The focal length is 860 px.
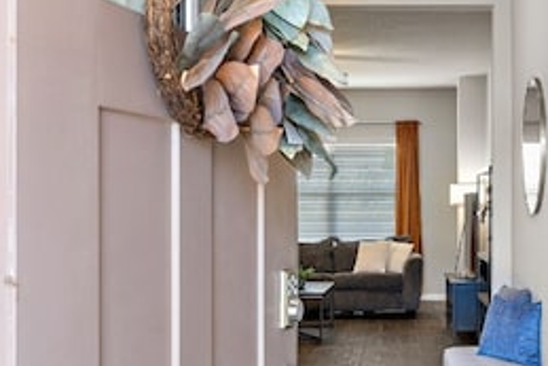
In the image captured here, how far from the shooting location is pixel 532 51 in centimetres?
447

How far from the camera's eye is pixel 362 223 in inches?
419

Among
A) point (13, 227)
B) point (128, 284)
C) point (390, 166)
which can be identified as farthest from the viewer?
point (390, 166)

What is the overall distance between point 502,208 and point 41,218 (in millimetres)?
4983

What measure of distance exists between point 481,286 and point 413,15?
8.80ft

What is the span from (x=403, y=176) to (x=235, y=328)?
9.03m

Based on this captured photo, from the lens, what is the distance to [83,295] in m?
1.05

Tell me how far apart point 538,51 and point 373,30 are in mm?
2900

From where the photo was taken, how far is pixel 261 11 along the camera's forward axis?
1.15 m

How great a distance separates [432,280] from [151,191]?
9502mm

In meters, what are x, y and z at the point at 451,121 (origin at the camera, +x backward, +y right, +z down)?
(-10.38, 2.18, -0.75)

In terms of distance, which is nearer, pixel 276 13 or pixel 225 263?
pixel 276 13

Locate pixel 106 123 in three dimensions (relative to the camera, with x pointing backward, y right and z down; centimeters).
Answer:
(-113, -21, -7)

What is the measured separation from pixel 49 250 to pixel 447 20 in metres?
5.93

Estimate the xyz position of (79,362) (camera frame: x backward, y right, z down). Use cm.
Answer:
(-104, -22, 21)

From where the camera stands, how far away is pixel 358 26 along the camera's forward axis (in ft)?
22.5

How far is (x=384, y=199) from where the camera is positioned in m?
10.6

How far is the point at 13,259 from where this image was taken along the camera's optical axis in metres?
0.95

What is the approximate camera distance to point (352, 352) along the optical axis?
7039 mm

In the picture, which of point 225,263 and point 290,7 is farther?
point 225,263

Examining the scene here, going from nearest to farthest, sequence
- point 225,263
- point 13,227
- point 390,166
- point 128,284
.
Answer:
point 13,227
point 128,284
point 225,263
point 390,166

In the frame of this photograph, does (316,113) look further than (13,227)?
Yes

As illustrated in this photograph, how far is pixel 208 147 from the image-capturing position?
4.58ft
